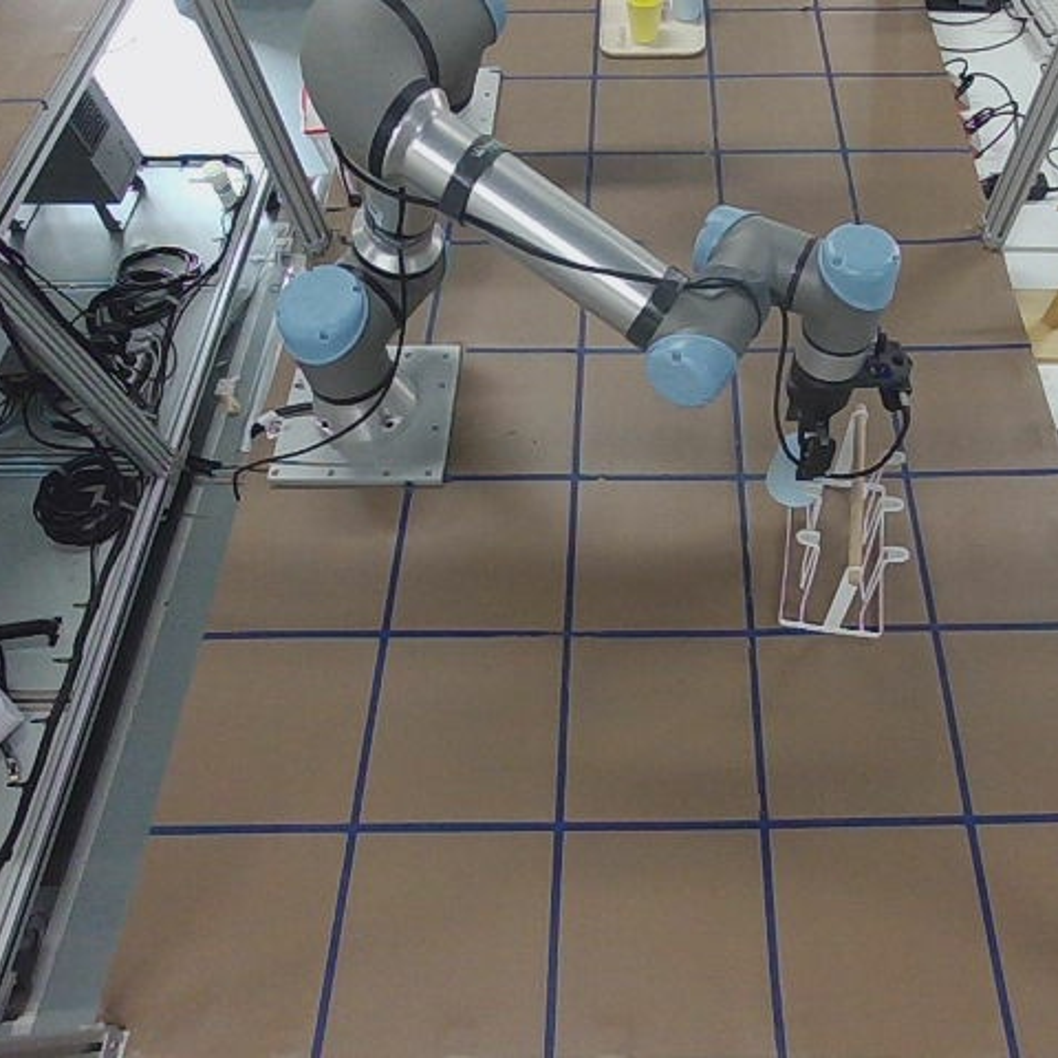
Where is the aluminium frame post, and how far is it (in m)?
(1050, 120), 1.198 m
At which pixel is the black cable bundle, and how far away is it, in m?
(84, 499), 1.991 m
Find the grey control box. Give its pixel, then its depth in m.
(95, 159), 2.188 m
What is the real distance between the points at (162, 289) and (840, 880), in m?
2.286
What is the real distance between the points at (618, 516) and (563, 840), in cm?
43.2
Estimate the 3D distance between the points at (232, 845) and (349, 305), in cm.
65.7
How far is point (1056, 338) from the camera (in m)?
1.390
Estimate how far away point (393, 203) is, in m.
0.965
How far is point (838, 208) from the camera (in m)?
1.452
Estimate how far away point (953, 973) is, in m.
0.867
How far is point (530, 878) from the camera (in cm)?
91.6
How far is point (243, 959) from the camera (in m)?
0.877
